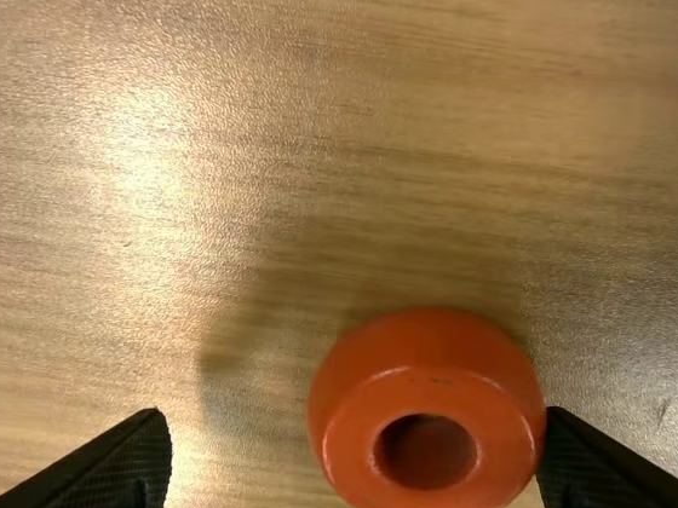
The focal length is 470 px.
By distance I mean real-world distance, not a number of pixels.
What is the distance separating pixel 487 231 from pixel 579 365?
3.5cm

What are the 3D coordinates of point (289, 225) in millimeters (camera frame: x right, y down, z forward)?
(-9, -5, 88)

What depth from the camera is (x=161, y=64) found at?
8.0cm

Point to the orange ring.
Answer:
(404, 350)

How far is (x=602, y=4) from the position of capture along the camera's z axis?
6.9cm

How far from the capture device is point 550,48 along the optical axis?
0.072 metres

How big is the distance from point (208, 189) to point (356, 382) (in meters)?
0.044

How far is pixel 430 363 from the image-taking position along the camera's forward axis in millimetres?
75

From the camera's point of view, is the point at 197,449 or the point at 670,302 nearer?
the point at 670,302

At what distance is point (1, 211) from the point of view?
9.3cm

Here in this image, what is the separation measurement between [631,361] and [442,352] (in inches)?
1.72

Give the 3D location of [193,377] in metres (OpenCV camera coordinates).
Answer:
(-0.032, 0.027, 0.103)

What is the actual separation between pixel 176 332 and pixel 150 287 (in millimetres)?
11

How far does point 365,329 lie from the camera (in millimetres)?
88

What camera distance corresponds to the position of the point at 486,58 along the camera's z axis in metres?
0.074

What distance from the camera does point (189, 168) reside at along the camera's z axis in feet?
0.281

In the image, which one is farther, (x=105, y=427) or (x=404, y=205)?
(x=105, y=427)

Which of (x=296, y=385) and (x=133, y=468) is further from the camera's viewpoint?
(x=296, y=385)
